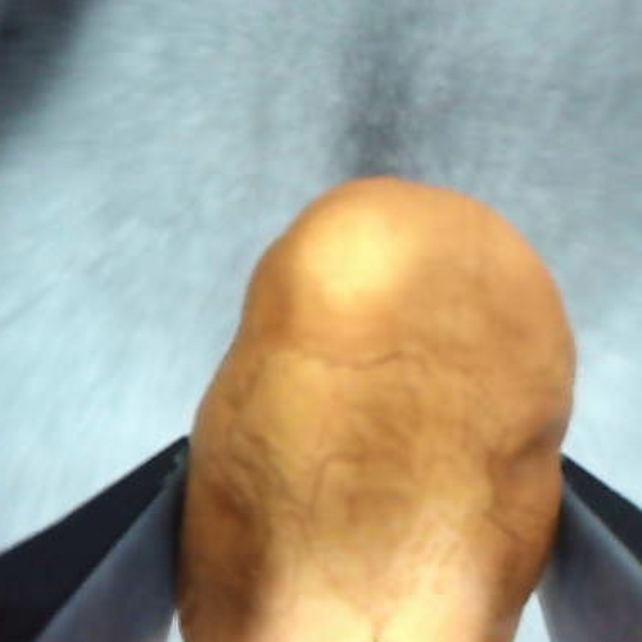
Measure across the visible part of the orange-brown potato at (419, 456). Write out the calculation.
Physical size ≈ 4.9 cm
Opposite edges: (191, 435), (557, 470)
Size in the image = √((557 - 191)² + (470 - 435)²) = 368 px
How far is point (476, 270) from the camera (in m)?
0.09
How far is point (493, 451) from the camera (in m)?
0.09
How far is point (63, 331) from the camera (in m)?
0.18
